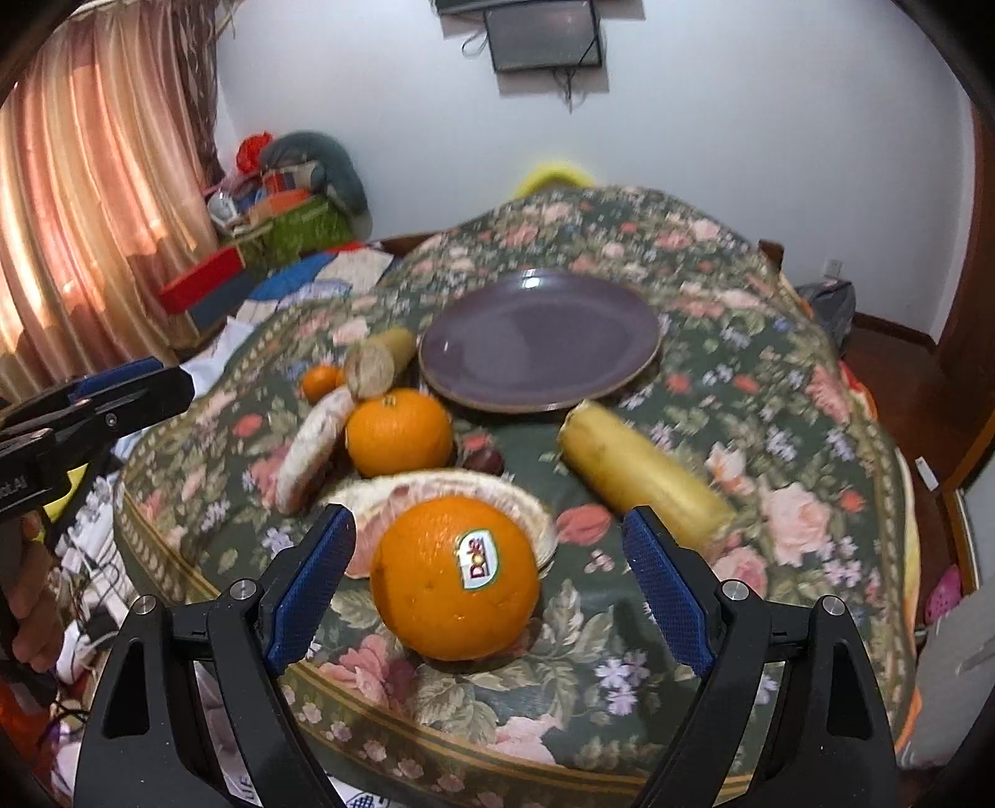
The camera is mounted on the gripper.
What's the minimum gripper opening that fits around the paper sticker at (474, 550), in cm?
roughly 1.3 centimetres
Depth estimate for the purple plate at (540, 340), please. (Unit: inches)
roughly 12.3 inches
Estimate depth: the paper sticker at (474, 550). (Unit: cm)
roughly 12.3 centimetres
